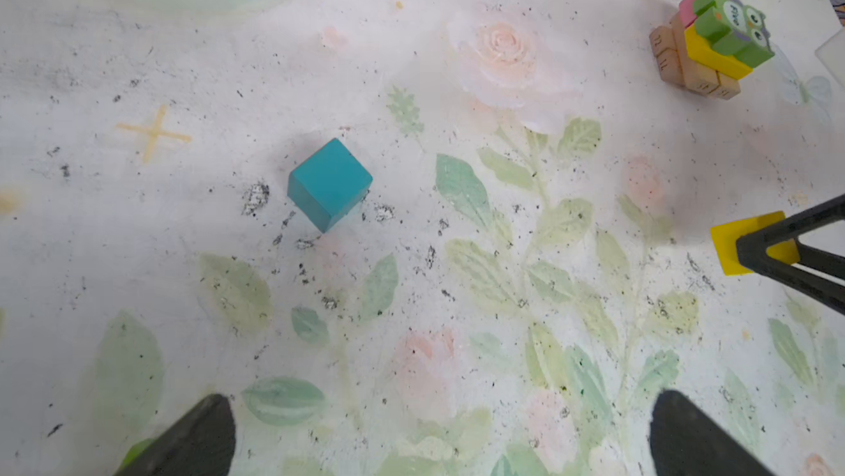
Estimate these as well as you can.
Would a gripper moving from the teal cube at pixel [330, 182] to the yellow block at pixel [726, 65] need to go leftward in the frame?
No
Which should a helper touch first if told to work through the objects from left to right in this photo, the yellow block at pixel [726, 65] or the teal cube at pixel [330, 182]?
The teal cube
Pulled directly away from the camera, would the yellow block at pixel [726, 65] lead the way ahead of the teal cube at pixel [330, 182]?
Yes
Which is safer from a crop that removes the bottom part of the photo, the teal cube at pixel [330, 182] or the yellow block at pixel [726, 65]?
The yellow block
